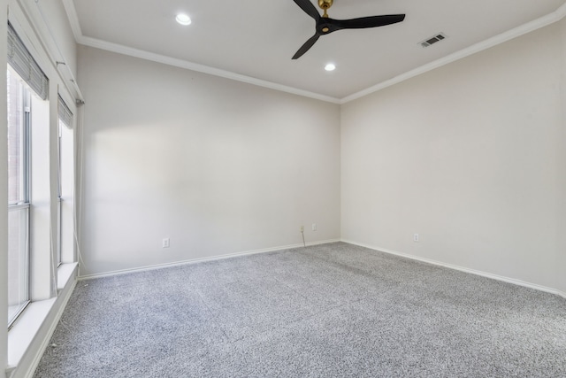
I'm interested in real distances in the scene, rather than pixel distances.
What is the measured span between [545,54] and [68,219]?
207 inches

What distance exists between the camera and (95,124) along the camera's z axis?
9.93 feet

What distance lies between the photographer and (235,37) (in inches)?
117

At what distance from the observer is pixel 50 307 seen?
6.06ft

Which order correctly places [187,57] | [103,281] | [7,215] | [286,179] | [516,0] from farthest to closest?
[286,179] → [187,57] → [103,281] → [516,0] → [7,215]

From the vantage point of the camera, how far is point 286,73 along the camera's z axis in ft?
13.0

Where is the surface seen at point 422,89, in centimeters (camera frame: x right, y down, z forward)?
(200, -142, 376)

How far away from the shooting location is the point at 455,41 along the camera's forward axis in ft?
9.97

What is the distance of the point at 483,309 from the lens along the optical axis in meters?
2.27

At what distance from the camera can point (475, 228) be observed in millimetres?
3193

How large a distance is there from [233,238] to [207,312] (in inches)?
68.3

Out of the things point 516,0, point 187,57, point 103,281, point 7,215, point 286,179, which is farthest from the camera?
point 286,179

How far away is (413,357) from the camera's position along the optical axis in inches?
63.8

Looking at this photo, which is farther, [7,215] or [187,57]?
[187,57]

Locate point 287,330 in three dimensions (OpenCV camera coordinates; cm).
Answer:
(4, 104, 192)

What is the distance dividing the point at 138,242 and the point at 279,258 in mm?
1882

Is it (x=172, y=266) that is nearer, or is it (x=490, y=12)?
(x=490, y=12)

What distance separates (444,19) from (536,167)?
1787 millimetres

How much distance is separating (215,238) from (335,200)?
2.39 m

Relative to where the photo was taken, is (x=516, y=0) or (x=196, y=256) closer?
(x=516, y=0)

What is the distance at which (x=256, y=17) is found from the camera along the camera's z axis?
262cm

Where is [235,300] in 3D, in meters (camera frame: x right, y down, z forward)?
(-0.44, 1.04, 2.44)

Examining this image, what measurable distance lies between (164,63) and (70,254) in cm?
253
